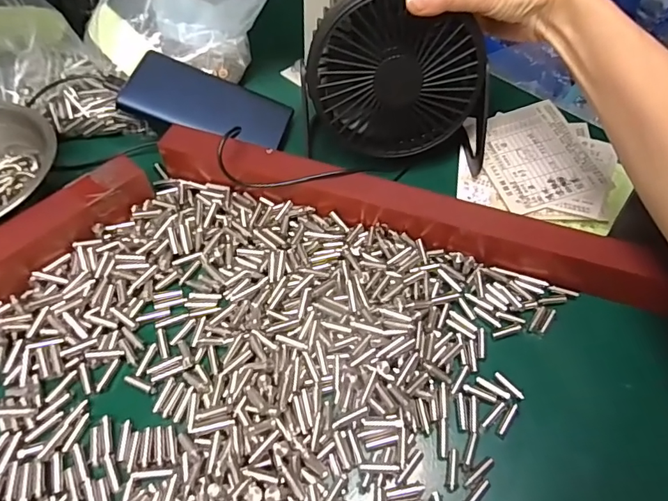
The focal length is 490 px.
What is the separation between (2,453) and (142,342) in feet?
0.28

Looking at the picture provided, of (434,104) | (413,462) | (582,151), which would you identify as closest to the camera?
(413,462)

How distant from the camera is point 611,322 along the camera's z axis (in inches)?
12.39

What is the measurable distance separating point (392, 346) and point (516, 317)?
0.09 meters

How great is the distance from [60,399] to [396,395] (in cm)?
19.6

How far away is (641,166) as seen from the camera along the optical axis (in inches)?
11.04

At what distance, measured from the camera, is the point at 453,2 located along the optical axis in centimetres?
29.8

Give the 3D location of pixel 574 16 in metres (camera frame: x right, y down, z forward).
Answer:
(0.156, -0.151, 0.296)

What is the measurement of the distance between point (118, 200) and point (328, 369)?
0.19m

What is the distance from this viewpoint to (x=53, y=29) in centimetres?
40.8

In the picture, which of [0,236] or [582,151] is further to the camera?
[582,151]

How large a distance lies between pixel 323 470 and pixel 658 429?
0.657ft

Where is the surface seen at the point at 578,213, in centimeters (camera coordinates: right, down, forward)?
(18.8, -2.8, 36.1)

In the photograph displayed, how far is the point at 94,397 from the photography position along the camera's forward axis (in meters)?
0.30

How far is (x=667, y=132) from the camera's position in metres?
0.26

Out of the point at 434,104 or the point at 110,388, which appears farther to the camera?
the point at 434,104

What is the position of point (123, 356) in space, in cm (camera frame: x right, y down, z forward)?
(-12.9, 6.5, 31.3)

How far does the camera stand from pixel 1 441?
285 mm

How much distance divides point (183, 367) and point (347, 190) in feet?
0.53

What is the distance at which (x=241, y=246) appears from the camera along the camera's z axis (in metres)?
0.35

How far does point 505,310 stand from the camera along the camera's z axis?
0.33 m

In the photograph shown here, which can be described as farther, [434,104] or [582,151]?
[582,151]

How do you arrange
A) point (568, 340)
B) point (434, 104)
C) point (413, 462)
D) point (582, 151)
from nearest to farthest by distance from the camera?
point (413, 462) → point (568, 340) → point (434, 104) → point (582, 151)
